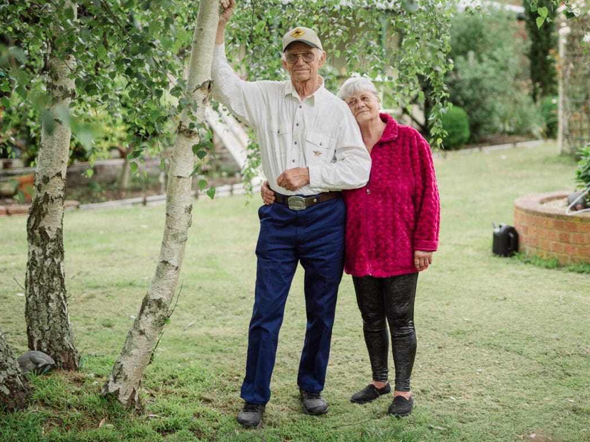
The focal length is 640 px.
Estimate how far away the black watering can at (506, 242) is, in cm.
696.1
